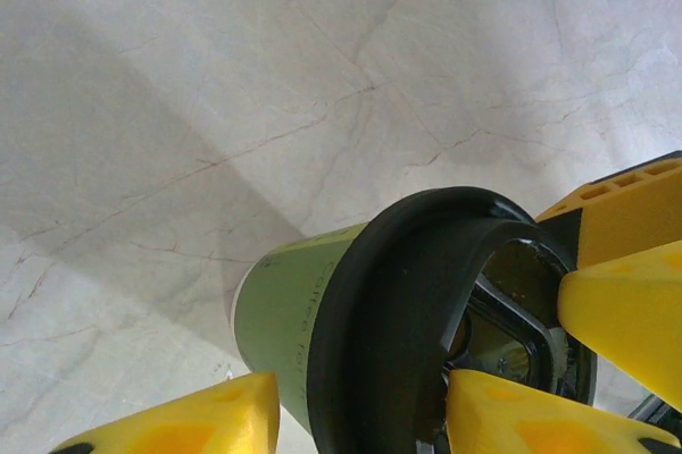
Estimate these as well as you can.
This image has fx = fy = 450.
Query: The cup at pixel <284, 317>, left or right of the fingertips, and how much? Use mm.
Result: Left by 24 mm
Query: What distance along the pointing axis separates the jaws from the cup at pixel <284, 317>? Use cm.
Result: 4.6 cm
